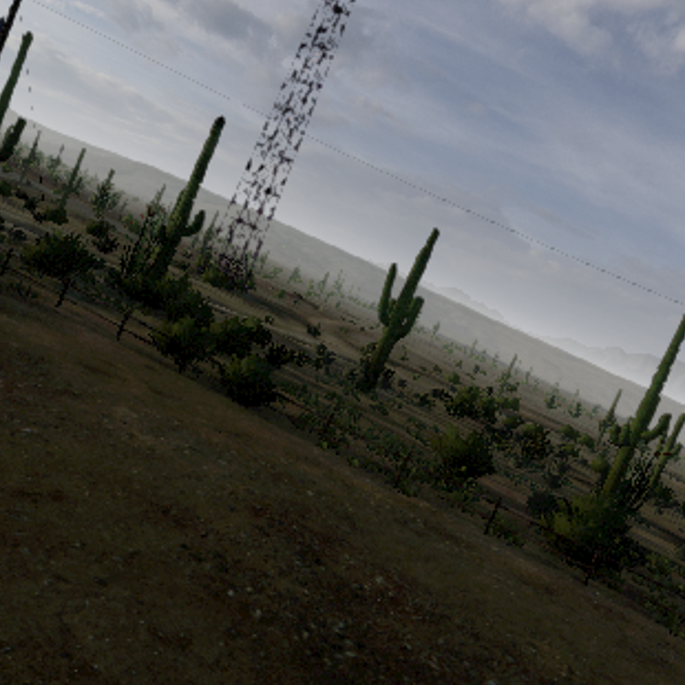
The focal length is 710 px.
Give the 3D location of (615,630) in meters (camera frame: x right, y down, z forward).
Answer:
(5.45, 5.79, 14.47)

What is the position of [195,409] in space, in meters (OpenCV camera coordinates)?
(-3.73, 1.71, 17.75)

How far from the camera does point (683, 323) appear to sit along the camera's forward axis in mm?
35313

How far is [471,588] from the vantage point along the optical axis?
12825 millimetres

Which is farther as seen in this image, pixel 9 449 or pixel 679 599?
pixel 679 599

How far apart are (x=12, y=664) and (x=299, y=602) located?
4033mm

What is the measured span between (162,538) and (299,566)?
6.88 feet

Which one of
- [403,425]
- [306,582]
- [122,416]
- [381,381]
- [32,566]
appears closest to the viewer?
[32,566]

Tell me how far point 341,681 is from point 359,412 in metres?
21.2

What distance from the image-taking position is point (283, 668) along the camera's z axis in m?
7.57

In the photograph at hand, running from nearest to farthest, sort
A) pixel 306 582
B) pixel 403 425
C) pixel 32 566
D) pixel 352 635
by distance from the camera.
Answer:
pixel 32 566 < pixel 352 635 < pixel 306 582 < pixel 403 425

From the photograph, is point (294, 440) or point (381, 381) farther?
point (381, 381)

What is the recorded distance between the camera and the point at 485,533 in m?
18.1

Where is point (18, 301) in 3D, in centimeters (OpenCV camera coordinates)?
(-976, -121, 2095)

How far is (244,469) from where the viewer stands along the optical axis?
14.1m

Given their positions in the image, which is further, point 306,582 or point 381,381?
point 381,381

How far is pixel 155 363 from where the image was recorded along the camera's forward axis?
21.4 metres

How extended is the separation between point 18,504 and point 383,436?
1887 cm

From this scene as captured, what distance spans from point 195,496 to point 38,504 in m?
2.92

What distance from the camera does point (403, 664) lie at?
882 centimetres

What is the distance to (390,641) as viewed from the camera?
9230 mm

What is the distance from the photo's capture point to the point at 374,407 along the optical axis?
109 ft

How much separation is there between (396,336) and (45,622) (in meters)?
34.5
